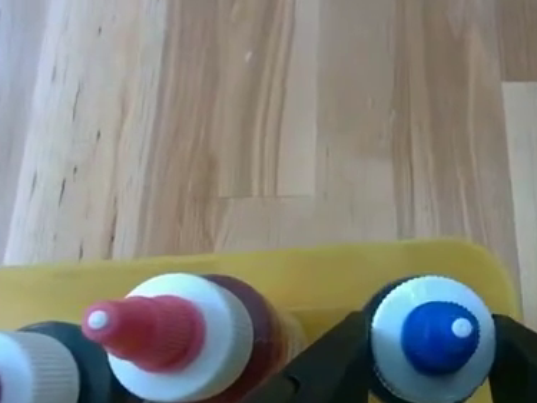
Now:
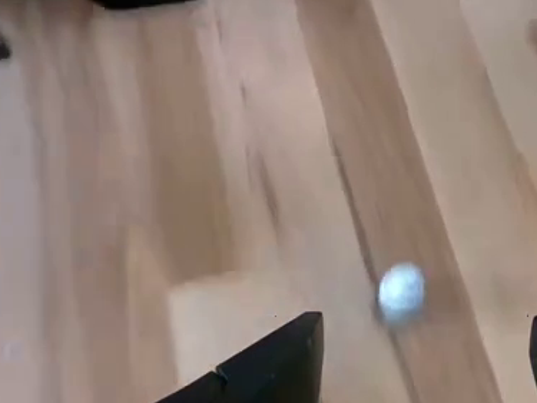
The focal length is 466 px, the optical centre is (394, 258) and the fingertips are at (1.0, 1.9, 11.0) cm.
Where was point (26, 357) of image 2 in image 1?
[382, 112]
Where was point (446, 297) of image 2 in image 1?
out of view
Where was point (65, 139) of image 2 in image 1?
out of view
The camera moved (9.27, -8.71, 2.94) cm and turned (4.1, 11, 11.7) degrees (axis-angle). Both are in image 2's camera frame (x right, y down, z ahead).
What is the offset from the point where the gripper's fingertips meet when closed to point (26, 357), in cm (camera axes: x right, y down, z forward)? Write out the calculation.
Same point in image 1: (382, 112)
Lens distortion: small
Corrected for the turn = (382, 112) rotated by (-4.1, -11, -11.7) degrees = (266, 159)
Disparity in x = 266 - 26 = 240 px
Pixels from centre = 266 - 394 = -128 px
Depth = (focal length * move right - pixels from centre * move ahead) / disparity = (466 * 9.27 - (-128) * 2.94) / 240 = (4319.82 - (-376.32)) / 240 = 4696.14 / 240 = 19.6 cm
Right of the camera ~ -15.7 cm
Down from the camera ~ 4.2 cm
Offset = (right, down, depth) - fingertips = (-15.7, 4.2, 19.6) - (1.0, 1.9, 11.0) = (-16.7, 2.3, 8.6) cm
Would the fingertips close on that exact spot? no
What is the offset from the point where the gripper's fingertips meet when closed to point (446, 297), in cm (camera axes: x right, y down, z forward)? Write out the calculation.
Same point in image 1: out of view, so can't triangulate
Depth by eye ~ 22.0 cm
Right of the camera = (x - centre x) * depth / focal length = (446 - 394) * 22.0 / 466 = 2.5 cm
Down from the camera = (y - centre y) * depth / focal length = (297 - 258) * 22.0 / 466 = 1.8 cm
Offset = (right, down, depth) - fingertips = (2.5, 1.8, 22.0) - (1.0, 1.9, 11.0) = (1.5, -0.1, 11.0) cm
Would the fingertips close on that exact spot? no
